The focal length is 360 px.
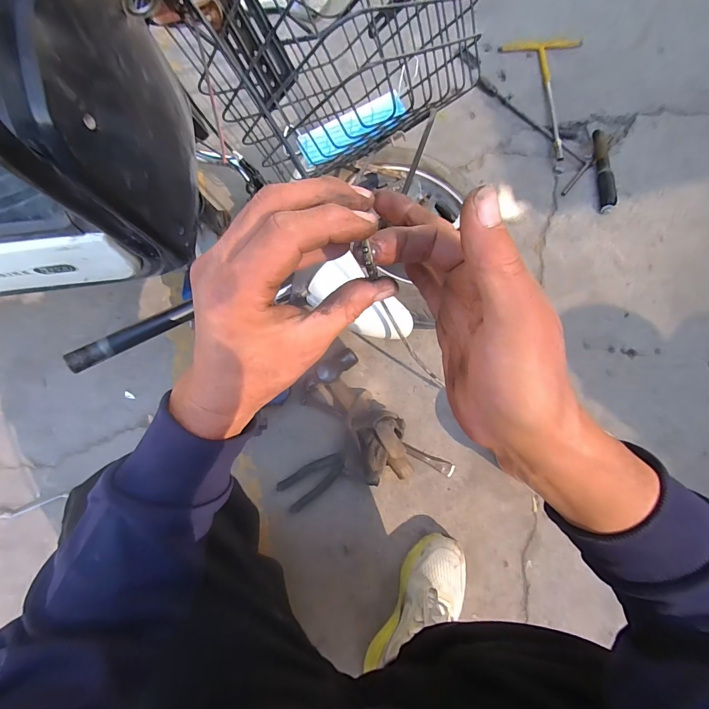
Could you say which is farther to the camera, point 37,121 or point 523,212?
point 523,212

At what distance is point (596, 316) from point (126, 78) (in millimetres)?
784

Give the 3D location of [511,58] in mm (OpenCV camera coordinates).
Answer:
(337, -634, 767)

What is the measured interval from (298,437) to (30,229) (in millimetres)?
485

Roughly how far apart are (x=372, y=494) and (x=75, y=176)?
23.67 inches

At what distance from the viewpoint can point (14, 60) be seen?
0.23 m

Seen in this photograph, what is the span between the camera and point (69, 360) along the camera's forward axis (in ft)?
1.34

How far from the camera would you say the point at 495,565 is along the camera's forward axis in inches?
25.06

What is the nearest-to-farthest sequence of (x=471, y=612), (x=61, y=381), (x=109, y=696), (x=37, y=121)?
(x=109, y=696)
(x=37, y=121)
(x=471, y=612)
(x=61, y=381)

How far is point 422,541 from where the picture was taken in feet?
2.06

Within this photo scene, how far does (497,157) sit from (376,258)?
72.0 centimetres

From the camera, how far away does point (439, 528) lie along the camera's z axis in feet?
2.13

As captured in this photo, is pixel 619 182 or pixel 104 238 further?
pixel 619 182

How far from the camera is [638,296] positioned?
2.291ft

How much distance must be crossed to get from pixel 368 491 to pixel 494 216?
0.59m

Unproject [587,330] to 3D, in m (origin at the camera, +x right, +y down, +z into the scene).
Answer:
(0.448, -0.046, 0.688)

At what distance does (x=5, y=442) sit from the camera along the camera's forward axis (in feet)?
2.17

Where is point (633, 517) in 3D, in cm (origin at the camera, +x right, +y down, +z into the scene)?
(15.2, 8.9, 19.5)

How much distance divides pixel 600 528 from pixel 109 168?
1.421 ft

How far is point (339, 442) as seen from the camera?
679 millimetres

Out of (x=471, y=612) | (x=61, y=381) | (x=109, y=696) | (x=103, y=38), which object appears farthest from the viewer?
(x=61, y=381)

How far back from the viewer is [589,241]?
2.339 ft
